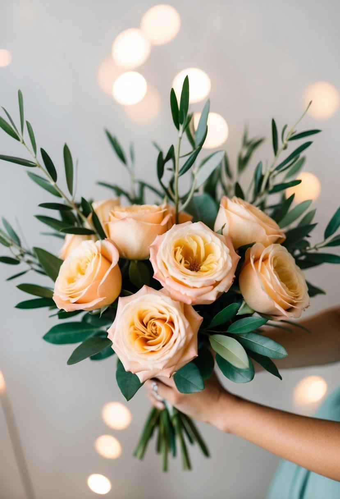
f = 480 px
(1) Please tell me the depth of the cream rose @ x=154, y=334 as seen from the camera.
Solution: 43.1 centimeters
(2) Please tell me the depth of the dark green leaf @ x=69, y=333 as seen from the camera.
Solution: 52.5 centimeters
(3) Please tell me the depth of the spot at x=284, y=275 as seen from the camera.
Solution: 46.5 centimeters
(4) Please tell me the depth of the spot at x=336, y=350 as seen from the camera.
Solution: 65.0 centimeters
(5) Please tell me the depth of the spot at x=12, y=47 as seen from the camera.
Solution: 62.9 centimeters
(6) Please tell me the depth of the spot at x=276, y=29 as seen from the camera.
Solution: 66.8 centimeters
